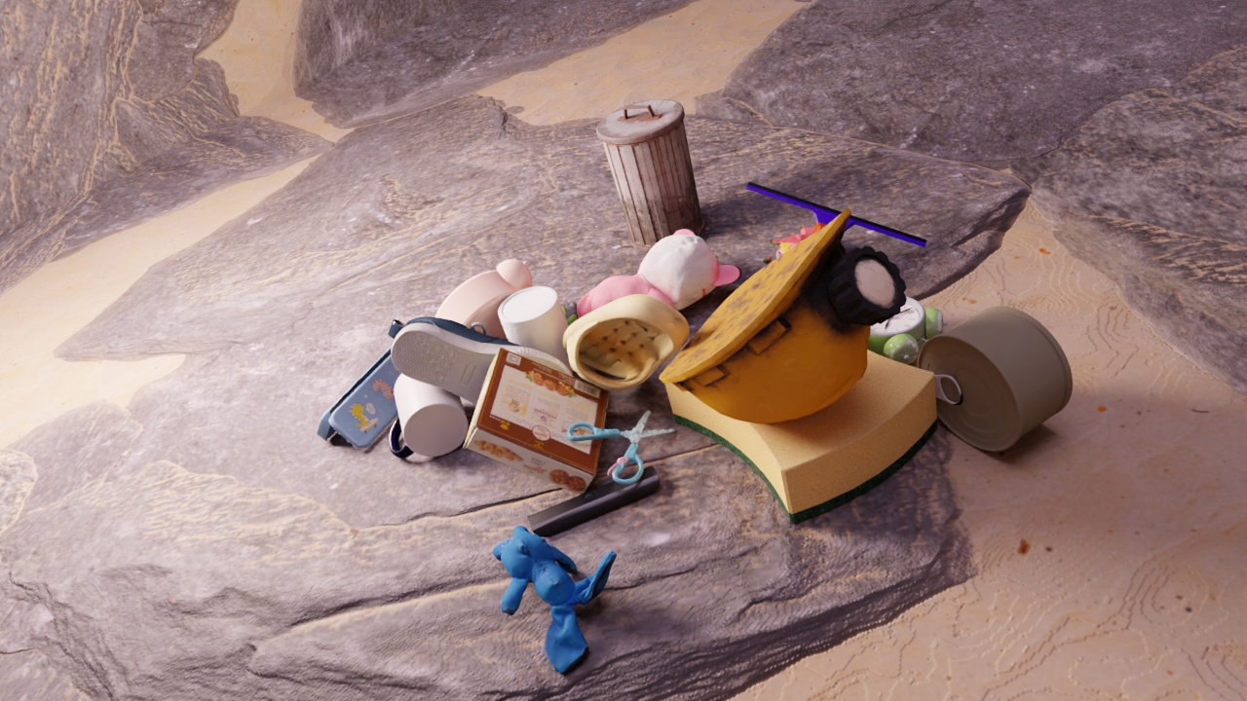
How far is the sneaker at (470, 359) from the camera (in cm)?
111.3
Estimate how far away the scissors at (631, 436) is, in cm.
100.0
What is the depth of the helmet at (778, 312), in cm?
85.4
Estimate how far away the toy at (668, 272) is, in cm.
121.3
